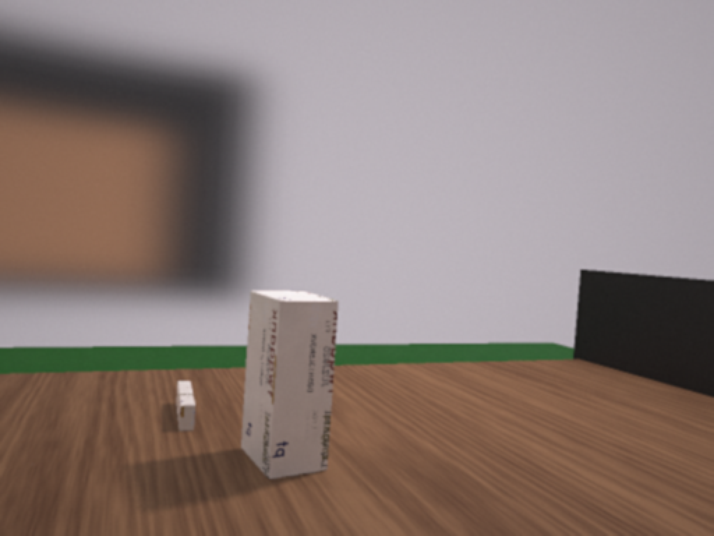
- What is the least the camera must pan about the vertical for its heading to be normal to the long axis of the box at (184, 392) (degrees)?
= 70
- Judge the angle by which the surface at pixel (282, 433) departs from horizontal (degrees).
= 90
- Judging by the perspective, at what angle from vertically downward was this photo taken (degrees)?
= 88
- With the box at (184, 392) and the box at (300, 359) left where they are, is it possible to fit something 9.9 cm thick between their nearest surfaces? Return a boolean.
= False
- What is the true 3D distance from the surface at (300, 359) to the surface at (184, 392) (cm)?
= 15.8
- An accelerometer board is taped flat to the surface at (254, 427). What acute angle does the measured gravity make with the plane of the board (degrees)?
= 0
